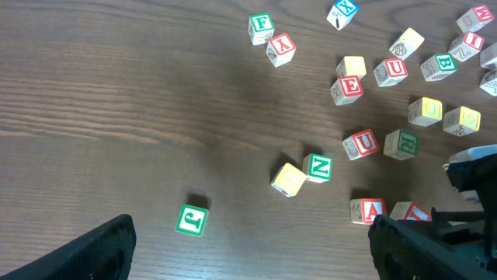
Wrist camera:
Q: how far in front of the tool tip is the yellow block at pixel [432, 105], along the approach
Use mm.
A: 271 mm
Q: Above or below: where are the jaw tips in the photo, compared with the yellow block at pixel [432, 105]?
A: Below
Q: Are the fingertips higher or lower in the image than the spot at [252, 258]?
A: Higher
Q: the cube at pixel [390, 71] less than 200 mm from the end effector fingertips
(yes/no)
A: No
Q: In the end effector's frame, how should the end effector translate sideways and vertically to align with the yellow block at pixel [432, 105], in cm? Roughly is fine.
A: Right by 26 cm, down by 4 cm
